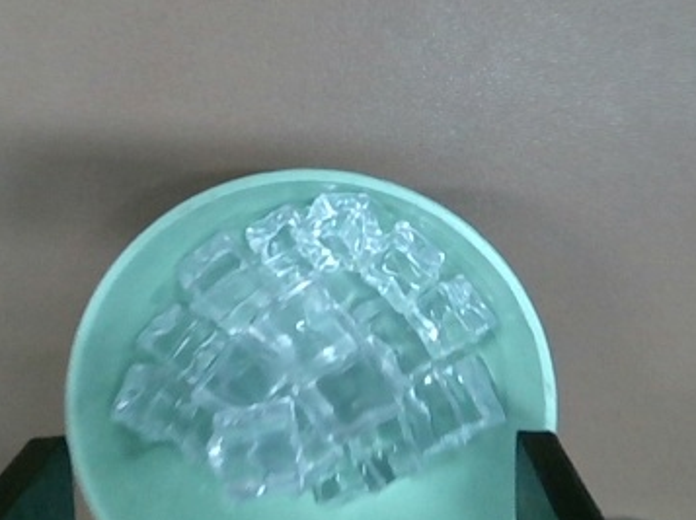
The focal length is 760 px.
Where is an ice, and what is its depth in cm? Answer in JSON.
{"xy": [402, 273], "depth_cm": 22.4}
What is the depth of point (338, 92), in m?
0.253
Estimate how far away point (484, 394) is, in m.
0.225
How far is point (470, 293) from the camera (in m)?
0.219
